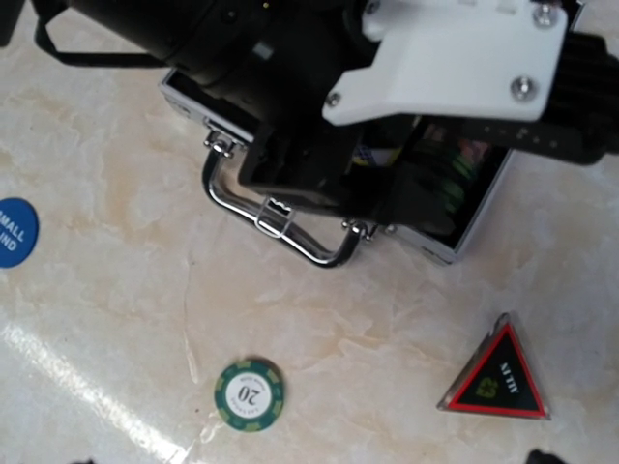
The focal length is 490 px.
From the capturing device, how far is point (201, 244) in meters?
0.301

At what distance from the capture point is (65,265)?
0.991 ft

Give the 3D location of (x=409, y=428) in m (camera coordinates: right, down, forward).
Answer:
(0.061, 0.114, 0.273)

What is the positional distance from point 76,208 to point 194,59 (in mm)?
195

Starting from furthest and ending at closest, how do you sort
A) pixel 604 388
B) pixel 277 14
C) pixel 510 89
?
pixel 604 388, pixel 277 14, pixel 510 89

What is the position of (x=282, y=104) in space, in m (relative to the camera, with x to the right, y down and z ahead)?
(-0.008, -0.046, 0.174)

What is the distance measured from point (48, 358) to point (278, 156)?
8.36 inches

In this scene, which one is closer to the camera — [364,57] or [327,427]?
[364,57]

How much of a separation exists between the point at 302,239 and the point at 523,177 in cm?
14.7

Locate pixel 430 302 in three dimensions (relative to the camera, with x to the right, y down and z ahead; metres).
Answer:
(0.075, 0.041, 0.287)

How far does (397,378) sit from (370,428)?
33 millimetres

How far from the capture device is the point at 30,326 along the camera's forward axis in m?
0.295

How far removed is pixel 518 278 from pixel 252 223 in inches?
6.52

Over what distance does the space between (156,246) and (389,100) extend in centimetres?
19.9

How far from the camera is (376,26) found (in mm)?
162

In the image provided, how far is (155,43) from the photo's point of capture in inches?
5.99

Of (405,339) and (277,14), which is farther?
(405,339)

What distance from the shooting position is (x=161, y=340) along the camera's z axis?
0.290 m

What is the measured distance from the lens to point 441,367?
279 mm

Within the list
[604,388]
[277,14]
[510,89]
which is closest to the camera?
[510,89]

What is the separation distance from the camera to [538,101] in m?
0.120

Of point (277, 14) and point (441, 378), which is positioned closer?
point (277, 14)

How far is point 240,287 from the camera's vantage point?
0.294m
